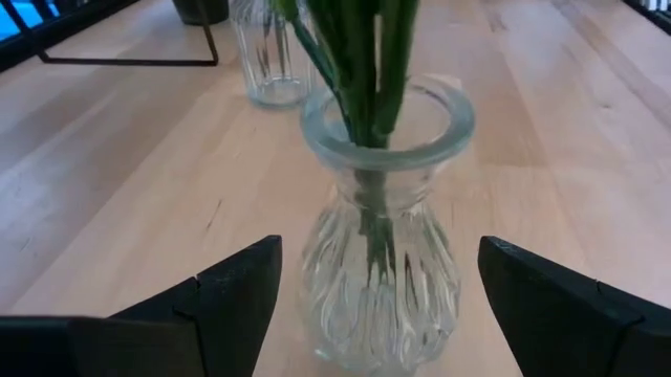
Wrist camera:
### Can you tell if the fluted vase at [383, 273] is closer to the camera than pixel [482, 305]? Reply YES or NO.
YES.

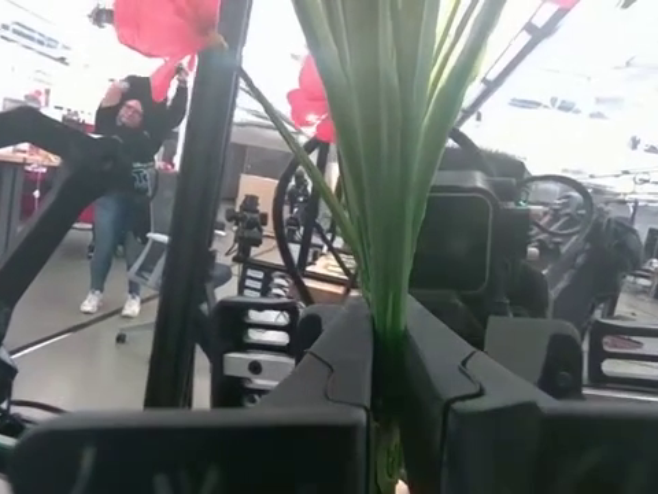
### Can you tell if the table at [7, 206] is closer to the camera than pixel [50, 238]? Reply YES or NO.
NO.

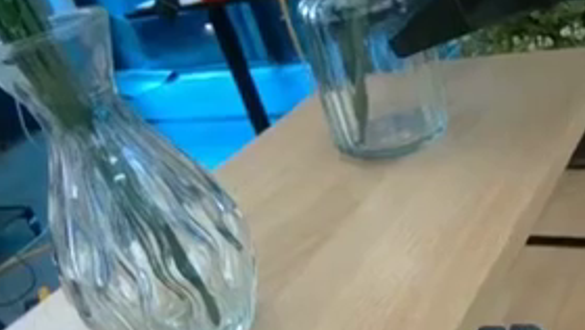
### Can you tell if pixel [387, 193] is closer to the camera than pixel [579, 172]? Reply YES or NO.
YES.

